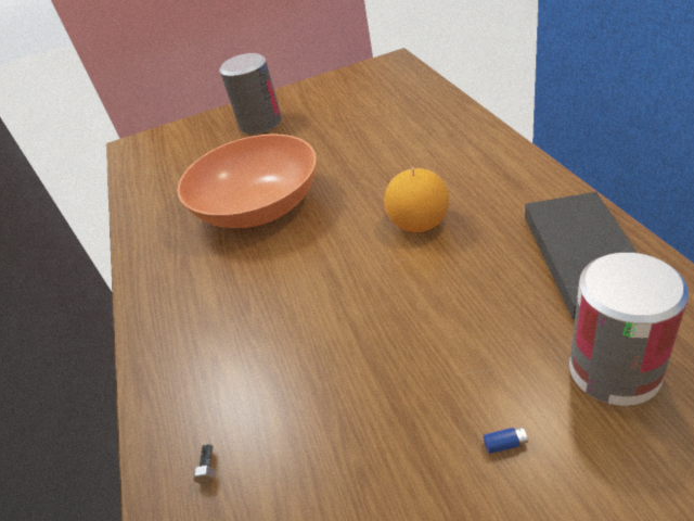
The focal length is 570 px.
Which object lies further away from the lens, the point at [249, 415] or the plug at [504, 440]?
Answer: The point at [249, 415].
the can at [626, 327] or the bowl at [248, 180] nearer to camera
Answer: The can.
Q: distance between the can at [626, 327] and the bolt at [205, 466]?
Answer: 35.1 centimeters.
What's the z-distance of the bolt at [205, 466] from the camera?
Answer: 48.1 centimeters.
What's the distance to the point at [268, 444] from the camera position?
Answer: 50.4 centimeters.
